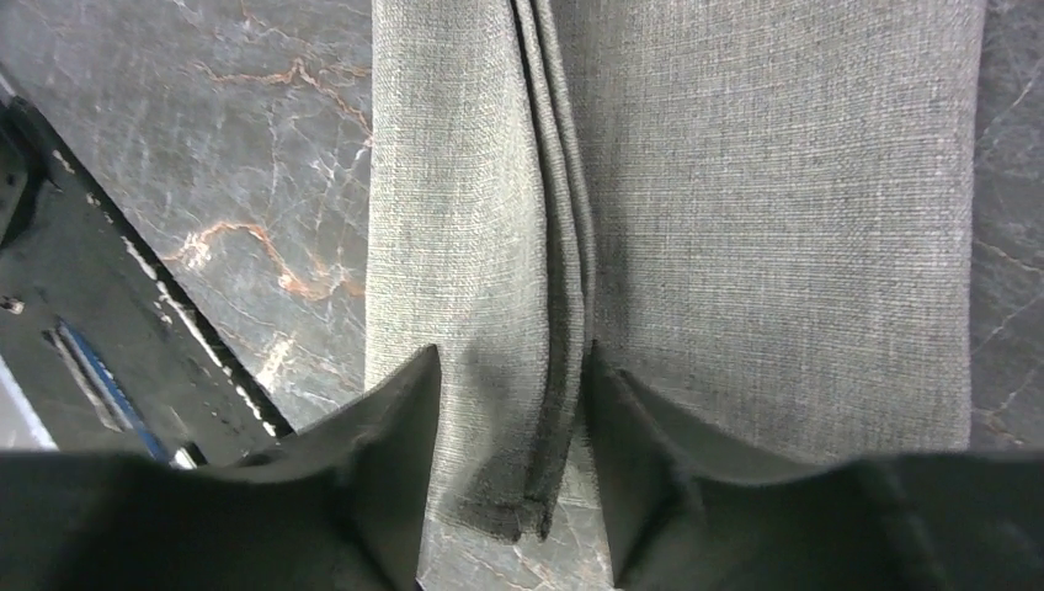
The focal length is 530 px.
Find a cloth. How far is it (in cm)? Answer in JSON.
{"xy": [672, 187], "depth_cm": 14.5}
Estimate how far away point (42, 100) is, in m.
0.273
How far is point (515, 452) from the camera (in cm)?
14.6
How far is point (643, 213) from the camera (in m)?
0.149
